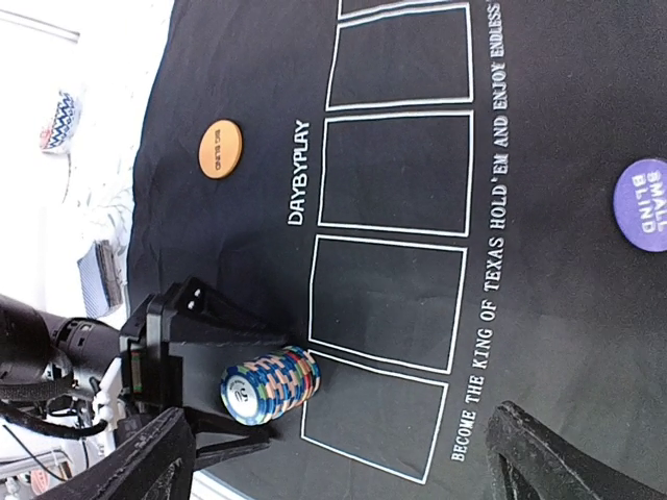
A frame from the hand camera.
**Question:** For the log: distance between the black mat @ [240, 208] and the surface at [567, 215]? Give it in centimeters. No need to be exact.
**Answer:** The distance is about 22 cm.

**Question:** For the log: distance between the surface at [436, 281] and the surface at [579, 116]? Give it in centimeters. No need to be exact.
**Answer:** The distance is about 12 cm.

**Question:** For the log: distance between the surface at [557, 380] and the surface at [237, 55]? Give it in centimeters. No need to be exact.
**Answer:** The distance is about 34 cm.

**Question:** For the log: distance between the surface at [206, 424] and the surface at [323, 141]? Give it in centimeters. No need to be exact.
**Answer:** The distance is about 23 cm.

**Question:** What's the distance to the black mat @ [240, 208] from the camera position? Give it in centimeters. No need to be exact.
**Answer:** Approximately 26 cm.

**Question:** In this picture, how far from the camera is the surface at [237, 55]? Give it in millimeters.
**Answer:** Its depth is about 274 mm.

